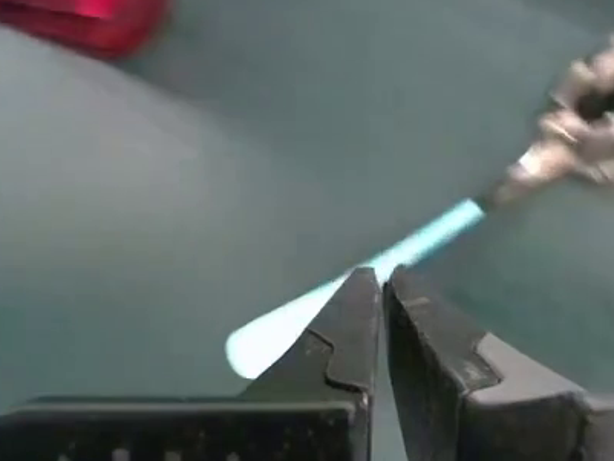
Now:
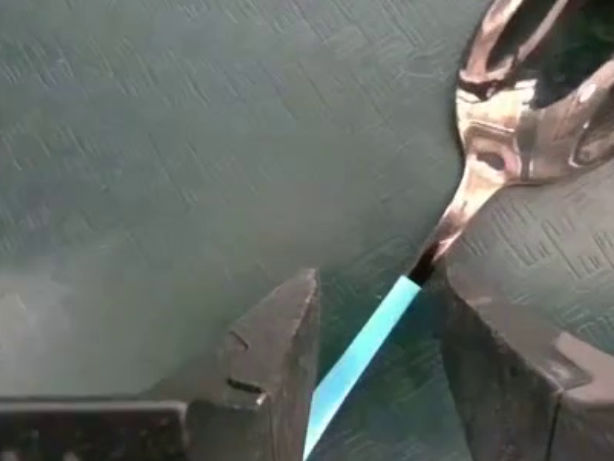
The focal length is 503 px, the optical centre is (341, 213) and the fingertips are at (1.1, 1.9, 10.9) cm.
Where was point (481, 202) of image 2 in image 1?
[541, 177]
